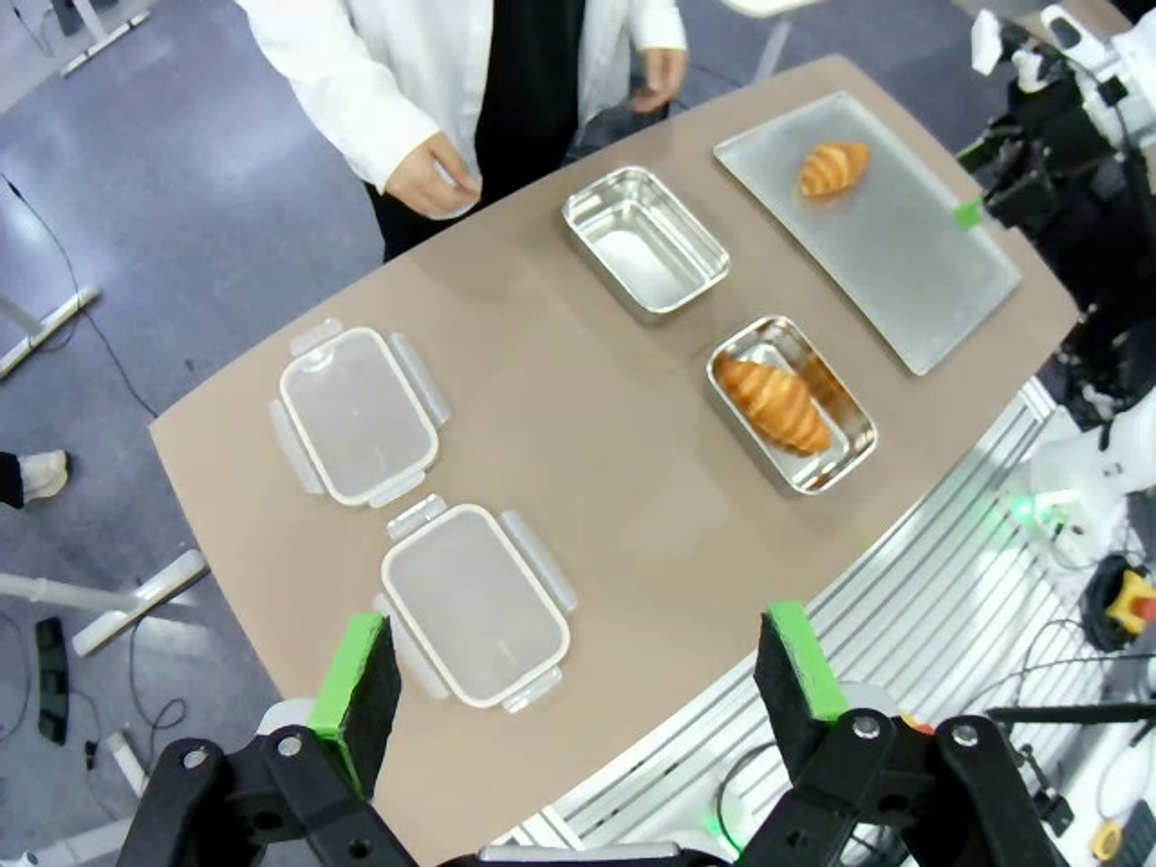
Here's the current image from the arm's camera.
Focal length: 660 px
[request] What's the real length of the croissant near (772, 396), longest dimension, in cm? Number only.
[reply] 13.4
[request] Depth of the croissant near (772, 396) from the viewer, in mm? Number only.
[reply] 675
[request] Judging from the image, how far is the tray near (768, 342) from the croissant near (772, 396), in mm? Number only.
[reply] 83
